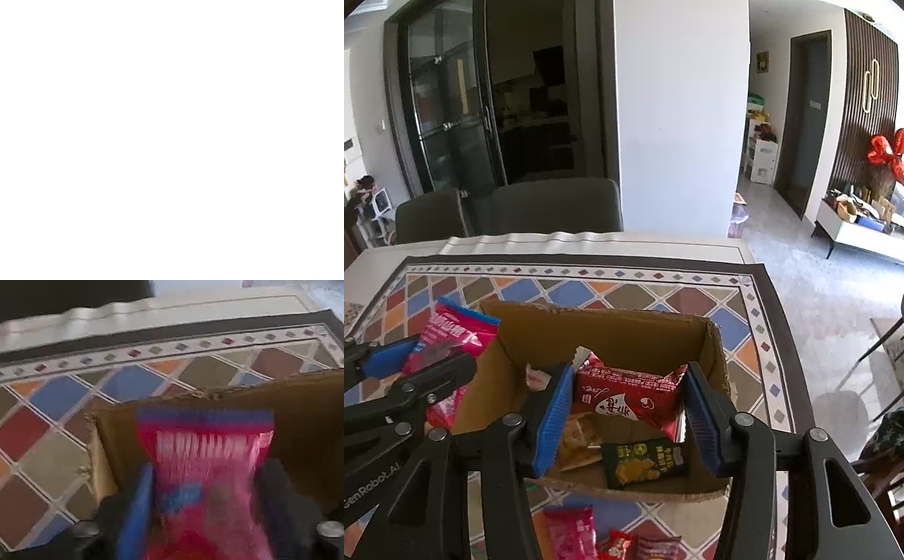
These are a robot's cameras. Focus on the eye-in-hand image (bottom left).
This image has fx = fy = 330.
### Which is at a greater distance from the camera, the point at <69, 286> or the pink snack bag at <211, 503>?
the point at <69, 286>

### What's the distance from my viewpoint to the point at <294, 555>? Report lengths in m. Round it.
~0.07 metres

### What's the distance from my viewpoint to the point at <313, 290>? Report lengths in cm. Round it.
~200 centimetres

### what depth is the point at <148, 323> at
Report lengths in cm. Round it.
~53 centimetres

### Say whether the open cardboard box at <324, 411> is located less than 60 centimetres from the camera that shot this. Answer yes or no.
yes

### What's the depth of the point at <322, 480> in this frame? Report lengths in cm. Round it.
~33 centimetres

